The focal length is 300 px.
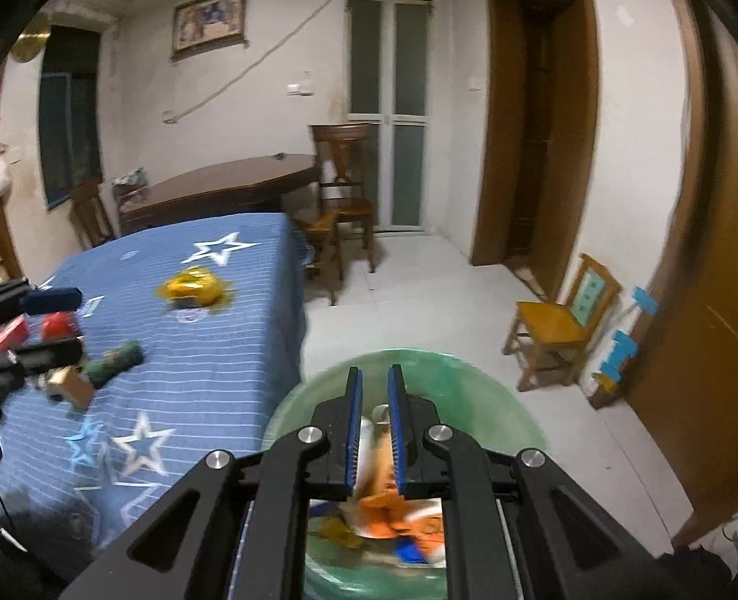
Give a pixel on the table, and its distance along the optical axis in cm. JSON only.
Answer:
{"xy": [202, 372], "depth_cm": 25.3}

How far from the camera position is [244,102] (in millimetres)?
1586

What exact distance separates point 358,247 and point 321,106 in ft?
3.457

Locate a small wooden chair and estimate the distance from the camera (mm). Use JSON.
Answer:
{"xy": [553, 329], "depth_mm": 940}

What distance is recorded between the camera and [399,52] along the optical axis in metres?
1.597

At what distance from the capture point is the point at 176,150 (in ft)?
5.382

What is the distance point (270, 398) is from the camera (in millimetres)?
265

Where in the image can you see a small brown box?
(71,387)

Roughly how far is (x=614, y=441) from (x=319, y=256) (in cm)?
163.8

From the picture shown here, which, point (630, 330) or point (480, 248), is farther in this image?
point (480, 248)

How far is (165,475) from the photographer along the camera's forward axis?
164 mm

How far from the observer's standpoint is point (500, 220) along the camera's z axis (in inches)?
69.70

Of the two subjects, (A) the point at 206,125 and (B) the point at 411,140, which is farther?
(B) the point at 411,140

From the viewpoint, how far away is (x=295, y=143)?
1819 millimetres

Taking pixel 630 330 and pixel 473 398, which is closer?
pixel 473 398

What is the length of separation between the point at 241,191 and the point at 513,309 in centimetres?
141.9

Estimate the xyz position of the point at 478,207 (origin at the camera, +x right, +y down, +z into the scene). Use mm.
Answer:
(688, -590, 1747)

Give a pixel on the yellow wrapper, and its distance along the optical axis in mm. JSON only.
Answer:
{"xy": [192, 288], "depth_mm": 333}

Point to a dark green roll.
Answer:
(115,362)

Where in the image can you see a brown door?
(713, 275)

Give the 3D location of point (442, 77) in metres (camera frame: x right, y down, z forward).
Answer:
(0.521, -1.623, 1.688)

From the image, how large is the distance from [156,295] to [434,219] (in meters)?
2.215

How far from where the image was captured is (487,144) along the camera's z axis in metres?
1.495
